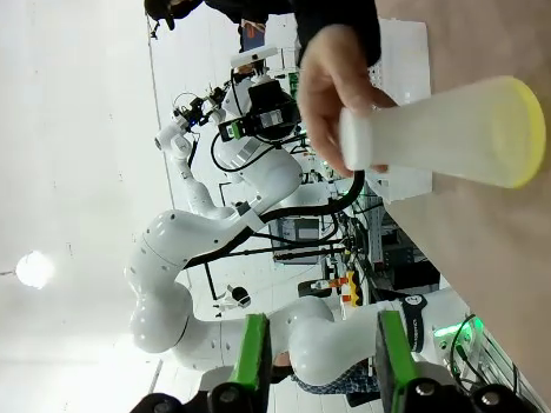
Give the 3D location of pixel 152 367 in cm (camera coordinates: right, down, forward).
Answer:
(-116.2, 147.9, 365.6)

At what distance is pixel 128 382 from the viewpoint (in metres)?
3.454

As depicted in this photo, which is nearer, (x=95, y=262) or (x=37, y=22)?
(x=37, y=22)

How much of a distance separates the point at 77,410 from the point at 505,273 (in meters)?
3.735

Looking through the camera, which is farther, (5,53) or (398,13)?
(5,53)

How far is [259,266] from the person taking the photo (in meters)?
4.300

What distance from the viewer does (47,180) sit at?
4440 millimetres

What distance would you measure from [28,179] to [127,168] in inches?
49.21

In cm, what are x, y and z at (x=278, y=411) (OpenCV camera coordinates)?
(0.3, 149.8, 288.0)

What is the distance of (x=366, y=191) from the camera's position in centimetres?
183.3

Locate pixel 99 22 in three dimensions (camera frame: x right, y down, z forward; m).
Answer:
(-1.925, -1.982, 4.059)

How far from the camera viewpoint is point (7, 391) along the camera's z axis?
3.310 m

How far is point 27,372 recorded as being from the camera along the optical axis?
361.4cm

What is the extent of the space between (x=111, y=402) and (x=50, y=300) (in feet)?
7.270

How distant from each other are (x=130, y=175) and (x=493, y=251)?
4.530m

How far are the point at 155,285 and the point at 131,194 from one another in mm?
4079

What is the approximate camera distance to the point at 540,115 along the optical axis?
31.7 cm

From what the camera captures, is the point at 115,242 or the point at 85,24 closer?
the point at 85,24

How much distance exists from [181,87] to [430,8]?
4104mm

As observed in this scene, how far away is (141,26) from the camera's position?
162.68 inches

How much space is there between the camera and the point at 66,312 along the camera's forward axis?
471.3 centimetres
